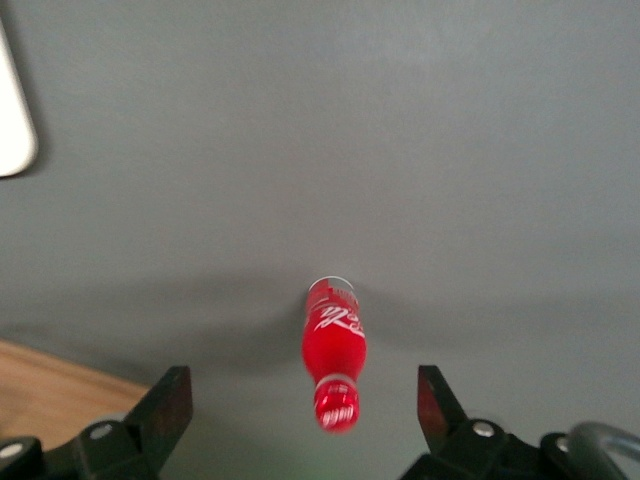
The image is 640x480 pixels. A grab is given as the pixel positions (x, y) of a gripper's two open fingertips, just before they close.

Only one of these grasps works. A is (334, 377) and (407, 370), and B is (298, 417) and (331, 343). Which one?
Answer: B

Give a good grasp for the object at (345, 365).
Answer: [[297, 383], [371, 374]]

